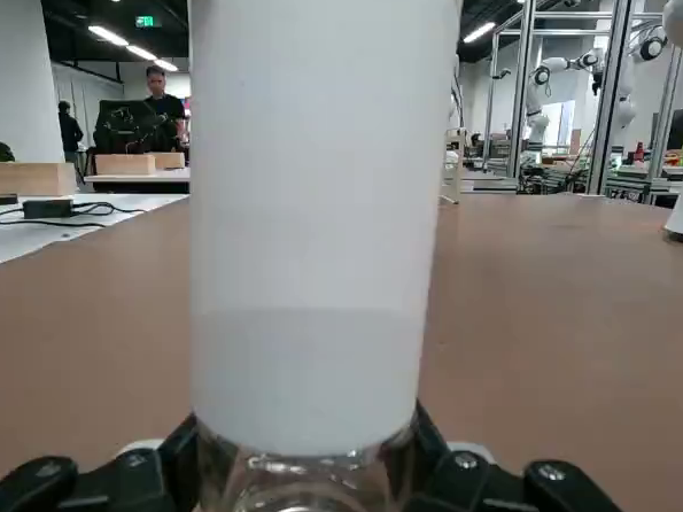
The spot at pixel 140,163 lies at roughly 2.169 metres from the camera.
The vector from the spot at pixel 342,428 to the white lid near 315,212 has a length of 0.047 metres.
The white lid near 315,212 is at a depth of 0.083 metres.
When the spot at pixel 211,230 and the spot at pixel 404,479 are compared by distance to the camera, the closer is the spot at pixel 211,230.
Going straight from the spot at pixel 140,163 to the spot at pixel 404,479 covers 2.340 metres.
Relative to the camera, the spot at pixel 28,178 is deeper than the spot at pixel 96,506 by 1.142 metres.
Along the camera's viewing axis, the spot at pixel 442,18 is 0.085 metres out.
